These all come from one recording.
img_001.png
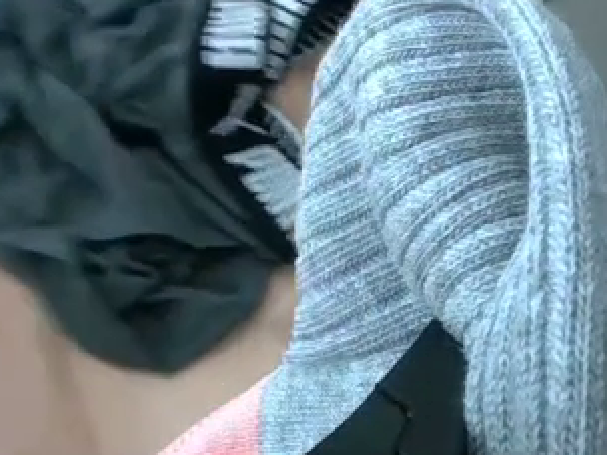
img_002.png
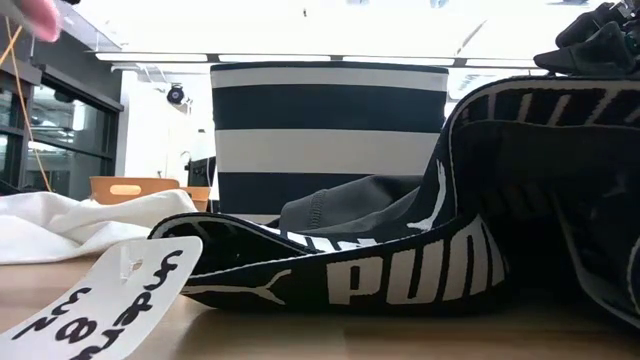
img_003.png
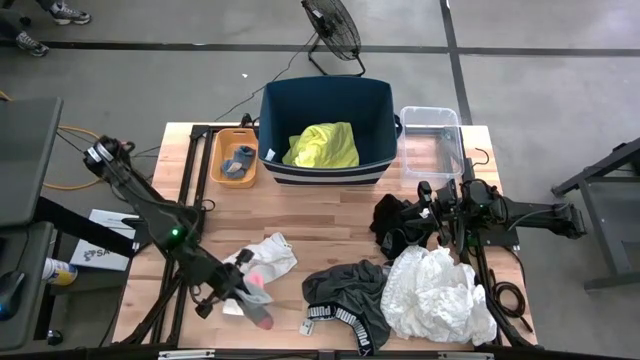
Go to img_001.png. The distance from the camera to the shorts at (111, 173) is 325 mm.
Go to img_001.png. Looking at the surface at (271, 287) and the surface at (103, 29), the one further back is the surface at (103, 29).
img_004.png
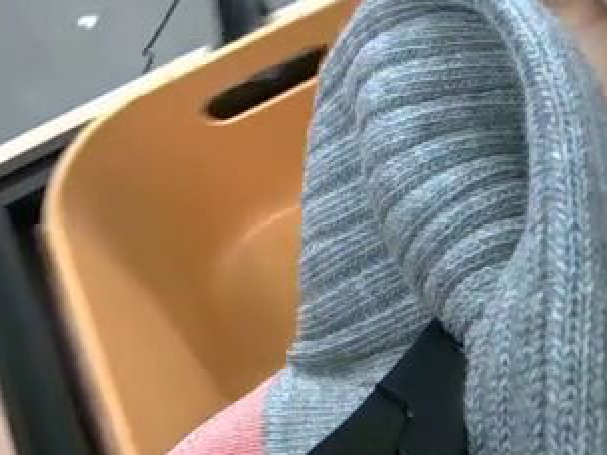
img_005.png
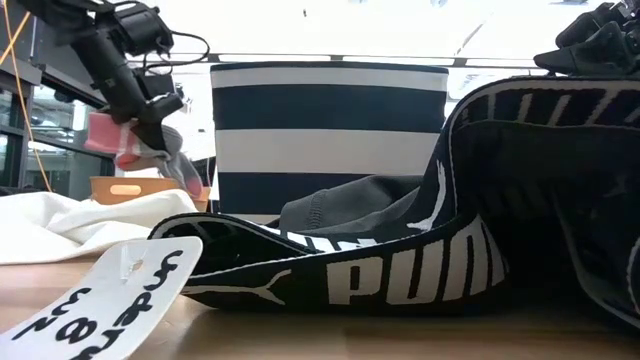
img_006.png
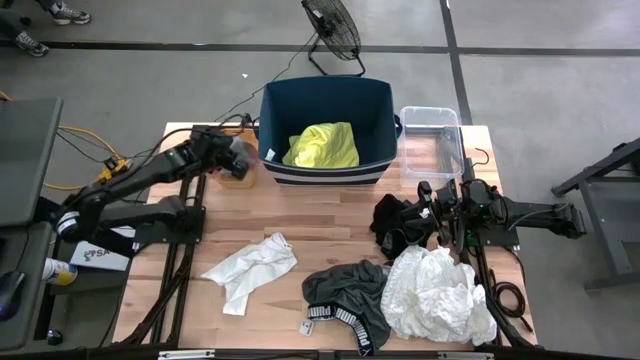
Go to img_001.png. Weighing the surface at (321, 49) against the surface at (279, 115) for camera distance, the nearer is the surface at (279, 115).
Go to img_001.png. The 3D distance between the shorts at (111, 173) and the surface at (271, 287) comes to 91 mm.
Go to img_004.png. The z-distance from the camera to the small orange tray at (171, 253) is 243 mm.
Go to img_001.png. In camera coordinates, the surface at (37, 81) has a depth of 361 mm.
